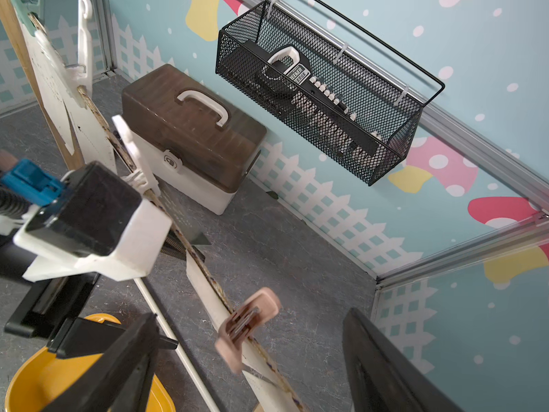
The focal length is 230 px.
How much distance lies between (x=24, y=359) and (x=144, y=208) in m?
0.52

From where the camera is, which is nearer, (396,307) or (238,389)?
(238,389)

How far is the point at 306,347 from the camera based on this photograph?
0.59 metres

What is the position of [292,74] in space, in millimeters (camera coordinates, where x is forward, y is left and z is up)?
(437, -30, 232)

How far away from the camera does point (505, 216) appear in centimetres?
55.5

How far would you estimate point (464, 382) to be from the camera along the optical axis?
0.46 meters

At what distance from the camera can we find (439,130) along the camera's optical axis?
0.48m

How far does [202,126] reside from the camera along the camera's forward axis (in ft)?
1.65

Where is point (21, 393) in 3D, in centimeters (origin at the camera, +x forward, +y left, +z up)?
(31.4, 38.7, -26.8)

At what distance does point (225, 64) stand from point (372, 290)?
2.368ft

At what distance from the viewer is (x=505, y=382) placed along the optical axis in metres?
0.42

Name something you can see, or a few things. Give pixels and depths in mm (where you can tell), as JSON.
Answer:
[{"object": "pink peg", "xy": [246, 327]}, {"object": "toolbox", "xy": [190, 131], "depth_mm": 480}, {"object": "string", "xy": [204, 270]}]

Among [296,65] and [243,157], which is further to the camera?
[243,157]

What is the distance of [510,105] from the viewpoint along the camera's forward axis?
44.2 centimetres

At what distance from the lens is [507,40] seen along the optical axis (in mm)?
398

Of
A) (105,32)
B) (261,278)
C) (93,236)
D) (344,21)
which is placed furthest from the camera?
(105,32)

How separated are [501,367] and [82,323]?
1.965 ft

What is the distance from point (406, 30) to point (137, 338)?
1.849ft
